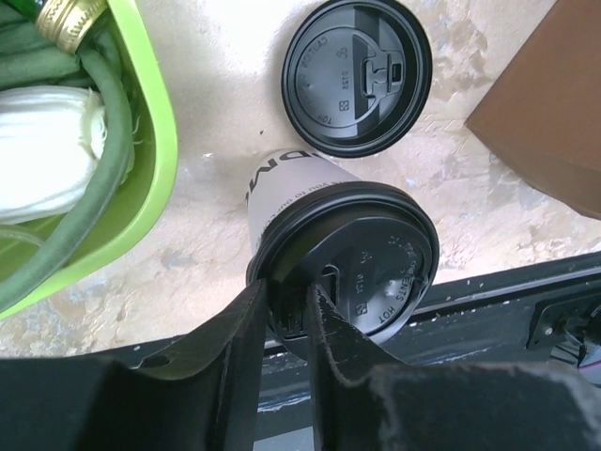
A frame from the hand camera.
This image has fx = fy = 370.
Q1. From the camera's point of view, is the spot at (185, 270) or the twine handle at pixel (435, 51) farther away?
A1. no twine handle in view

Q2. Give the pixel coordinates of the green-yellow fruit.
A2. green-yellow fruit not visible

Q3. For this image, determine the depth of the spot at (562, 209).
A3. 35.2 cm

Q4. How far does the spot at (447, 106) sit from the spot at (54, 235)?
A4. 25.0 cm

